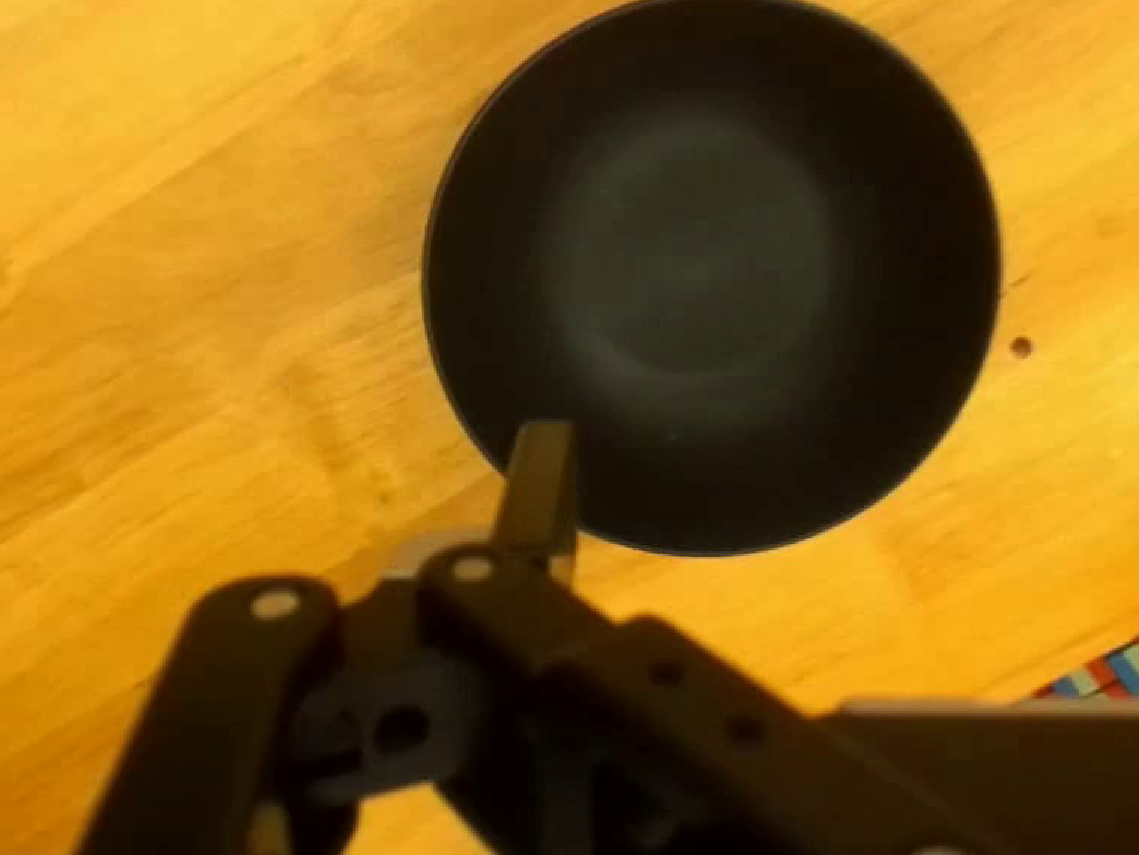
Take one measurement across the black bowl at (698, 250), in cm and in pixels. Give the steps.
True size ~ 17.5 cm
Opposite edges: (485, 106), (943, 436)
Apparent size = sqrt((943 - 485)**2 + (436 - 106)**2) = 565 px
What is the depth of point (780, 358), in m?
0.41
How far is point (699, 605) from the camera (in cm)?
45.6
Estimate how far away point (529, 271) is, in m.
0.39
